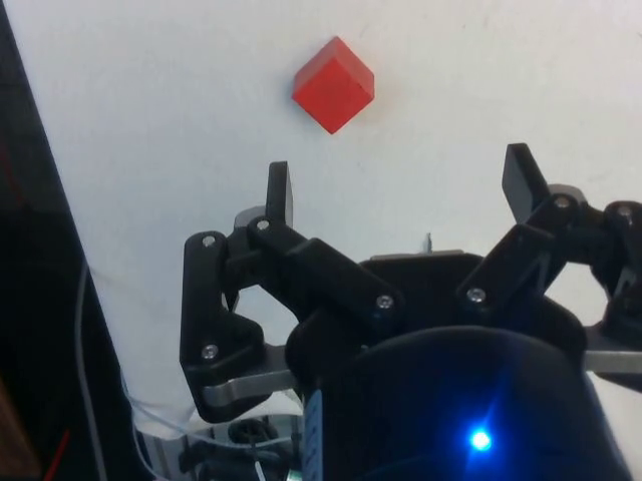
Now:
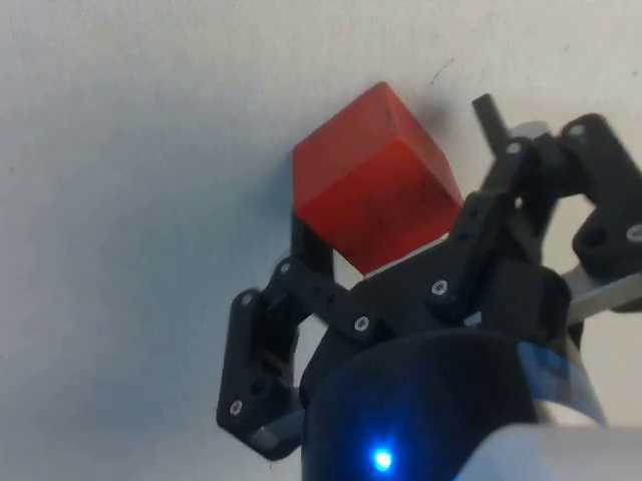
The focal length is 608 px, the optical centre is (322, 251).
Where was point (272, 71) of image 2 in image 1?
[283, 33]
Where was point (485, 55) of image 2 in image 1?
[385, 20]
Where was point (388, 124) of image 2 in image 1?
[332, 52]
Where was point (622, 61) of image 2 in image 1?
[456, 19]
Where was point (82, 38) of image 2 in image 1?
[197, 21]
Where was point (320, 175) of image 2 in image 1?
[303, 79]
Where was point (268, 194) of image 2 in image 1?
[286, 99]
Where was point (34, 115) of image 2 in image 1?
[175, 60]
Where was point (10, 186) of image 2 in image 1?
[162, 98]
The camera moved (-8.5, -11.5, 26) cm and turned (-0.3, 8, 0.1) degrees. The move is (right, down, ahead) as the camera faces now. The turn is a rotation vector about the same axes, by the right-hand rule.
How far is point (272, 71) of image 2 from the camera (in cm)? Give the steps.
Same point in image 1: (283, 33)
Lens distortion: small
Without the rotation = (283, 33) rotated by (0.3, -8, -0.1) degrees = (196, 25)
Parallax in x = 196 − 272 = -76 px
Pixels from centre = 196 − 322 = -126 px
Depth = (focal length × move right − pixels from centre × move ahead) / parallax = (608 × (-8.5) − (-126) × 26) / (-76) = (-5168 − (-3276)) / (-76) = -1892 / (-76) = 24.9 cm
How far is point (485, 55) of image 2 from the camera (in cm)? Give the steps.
Same point in image 1: (385, 20)
Lens distortion: small
Without the rotation = (385, 20) rotated by (0.3, -8, -0.1) degrees = (300, 17)
Parallax in x = 300 − 485 = -185 px
Pixels from centre = 300 − 322 = -22 px
Depth = (focal length × move right − pixels from centre × move ahead) / parallax = (608 × (-8.5) − (-22) × 26) / (-185) = (-5168 − (-572)) / (-185) = -4596 / (-185) = 24.8 cm
